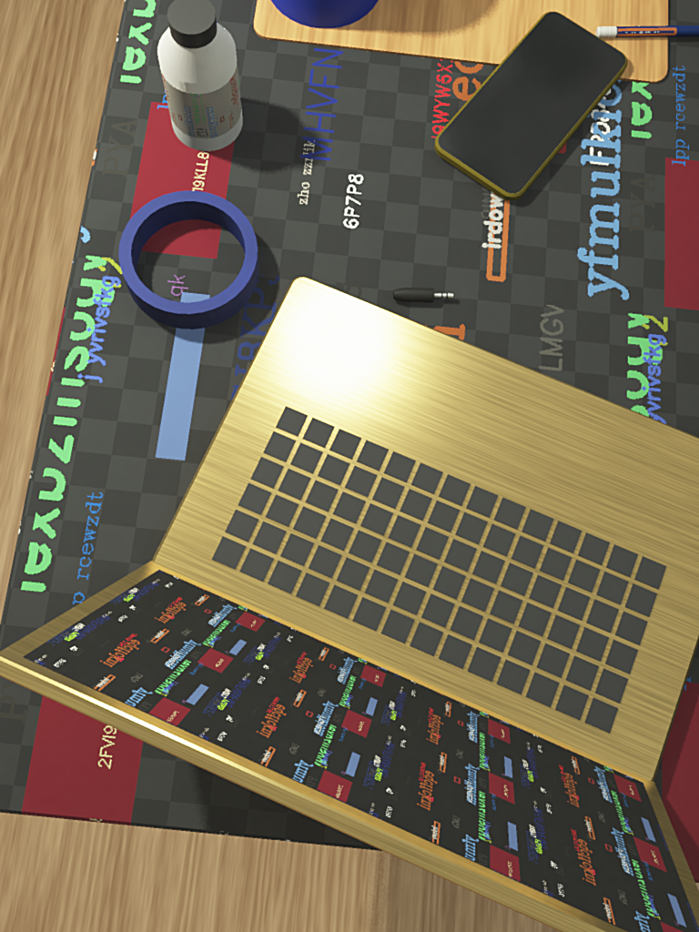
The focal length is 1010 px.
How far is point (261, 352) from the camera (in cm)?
66.9
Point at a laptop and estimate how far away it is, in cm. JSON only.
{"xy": [420, 615], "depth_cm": 62.2}
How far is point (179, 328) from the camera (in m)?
0.684
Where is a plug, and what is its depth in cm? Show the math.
Location: (419, 295)
Opposite edges: (393, 294), (453, 296)
Size in the image = sqrt((453 - 393)^2 + (296 - 294)^2) = 60 px
Actual size ≈ 4.1 cm
Distance = focal length * actual size / size in the image = 1010 * 4.1 / 60 = 69.0 cm
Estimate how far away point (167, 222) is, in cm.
70.4
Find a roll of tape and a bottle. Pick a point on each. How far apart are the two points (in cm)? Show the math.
Roll of tape: at (177, 212), depth ≈ 69.7 cm
Bottle: at (200, 76), depth ≈ 65.2 cm
Difference in the image plane ≈ 8.0 cm
Depth difference = 69.7 - 65.2 = 4.5 cm
Total distance = sqrt(difference in the image plane^2 + depth difference^2) = sqrt(8.0^2 + 4.5^2) = 9.2 cm
